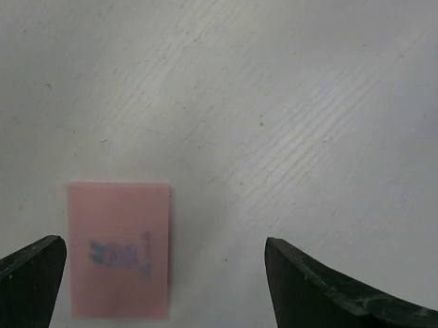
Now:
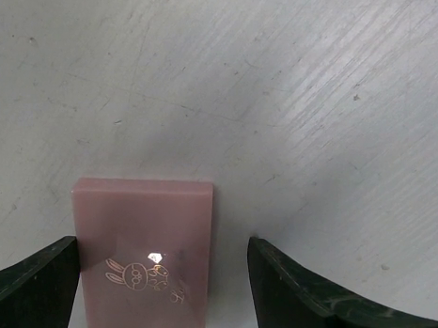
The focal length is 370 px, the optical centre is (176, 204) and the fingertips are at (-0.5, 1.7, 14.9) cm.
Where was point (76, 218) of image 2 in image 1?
[69, 213]
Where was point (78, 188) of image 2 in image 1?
[71, 189]
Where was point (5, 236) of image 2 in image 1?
[9, 232]
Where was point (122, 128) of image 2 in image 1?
[107, 145]
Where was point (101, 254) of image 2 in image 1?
[87, 240]
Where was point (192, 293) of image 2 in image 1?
[156, 269]
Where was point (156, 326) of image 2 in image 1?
[129, 302]
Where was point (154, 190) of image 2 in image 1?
[128, 187]
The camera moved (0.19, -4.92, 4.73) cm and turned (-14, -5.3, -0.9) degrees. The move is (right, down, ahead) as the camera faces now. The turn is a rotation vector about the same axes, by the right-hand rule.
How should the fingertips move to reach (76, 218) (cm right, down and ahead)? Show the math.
Match in image 1: (69, 213)
Lens distortion: small
Without the rotation = (69, 213) rotated by (14, 5.3, 0.9) degrees = (104, 121)
Disparity in y = 121 − 218 = -97 px
Pixels from centre = 121 − 204 = -83 px
Depth = (focal length × move down − pixels from centre × move ahead) / disparity = (370 × (-4.92) − (-83) × 4.73) / (-97) = (-1820.4 − (-392.59)) / (-97) = -1427.81 / (-97) = 14.7 cm
Right of the camera = (x − centre x) × depth / focal length = (76 − 176) × 14.7 / 370 = -4.0 cm
Down from the camera = (y − centre y) × depth / focal length = (218 − 204) × 14.7 / 370 = 0.6 cm
From the fingertips = (right, down, depth) − fingertips = (-4.0, 0.6, 14.7) − (-0.5, 1.7, 14.9) = (-3.5, -1.1, -0.2) cm
Between the fingers? maybe
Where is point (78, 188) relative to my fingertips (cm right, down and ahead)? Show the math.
Match in image 1: (71, 189)
Lens distortion: small
Without the rotation = (71, 189) rotated by (14, 5.3, 0.9) degrees = (105, 96)
Disparity in y = 96 − 188 = -92 px
Pixels from centre = 96 − 204 = -108 px
Depth = (focal length × move down − pixels from centre × move ahead) / disparity = (370 × (-4.92) − (-108) × 4.73) / (-92) = (-1820.4 − (-510.84)) / (-92) = -1309.56 / (-92) = 14.2 cm
Right of the camera = (x − centre x) × depth / focal length = (78 − 176) × 14.2 / 370 = -3.8 cm
Down from the camera = (y − centre y) × depth / focal length = (188 − 204) × 14.2 / 370 = -0.6 cm
From the fingertips = (right, down, depth) − fingertips = (-3.8, -0.6, 14.2) − (-0.5, 1.7, 14.9) = (-3.3, -2.3, -0.7) cm
Between the fingers? no
